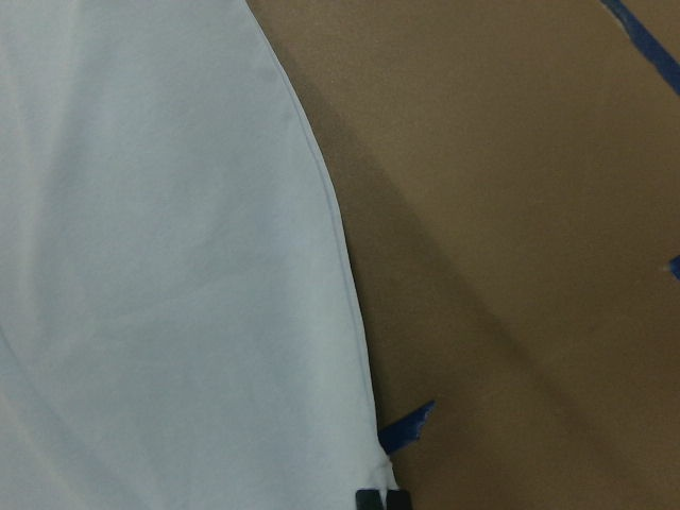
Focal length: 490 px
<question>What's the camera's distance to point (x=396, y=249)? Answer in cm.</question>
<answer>23.4 cm</answer>
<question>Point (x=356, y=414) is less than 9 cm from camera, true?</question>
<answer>No</answer>
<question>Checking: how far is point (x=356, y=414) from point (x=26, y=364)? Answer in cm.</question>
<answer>16.7 cm</answer>
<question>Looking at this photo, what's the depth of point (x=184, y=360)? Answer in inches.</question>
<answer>9.2 in</answer>
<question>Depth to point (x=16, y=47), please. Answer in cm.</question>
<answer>29.2 cm</answer>
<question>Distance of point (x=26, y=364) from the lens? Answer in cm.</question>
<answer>24.4 cm</answer>
